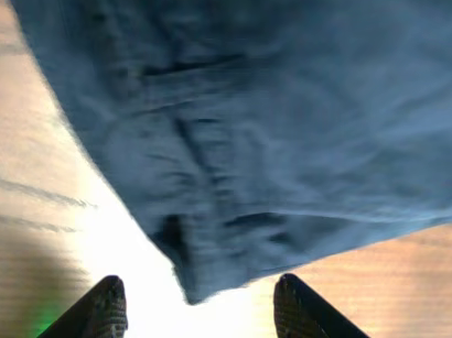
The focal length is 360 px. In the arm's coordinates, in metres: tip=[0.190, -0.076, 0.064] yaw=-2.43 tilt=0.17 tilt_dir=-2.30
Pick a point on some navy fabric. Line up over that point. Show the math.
Navy fabric: at (307, 105)
Where the gripper would land: (171, 172)
Gap right in the picture ≈ 0.062 m
Gap up in the picture ≈ 0.028 m
Picture right, in the arm's axes = (cos(yaw), sin(yaw)) = (cos(-2.43), sin(-2.43)) = (-0.757, -0.653)
Picture up, in the arm's axes = (-sin(yaw), cos(yaw)) = (0.653, -0.757)
Move = gap right × picture right + gap up × picture up = 0.062 × (-0.757, -0.653) + 0.028 × (0.653, -0.757) = (-0.029, -0.062) m
Goal = tip + move = (0.190, -0.076) + (-0.029, -0.062) = (0.161, -0.138) m
Distance to move = √((-0.029)² + (-0.062)²) = 0.068 m
Lined up already (within 0.02 m)? 0.068 ≥ 0.02, so no
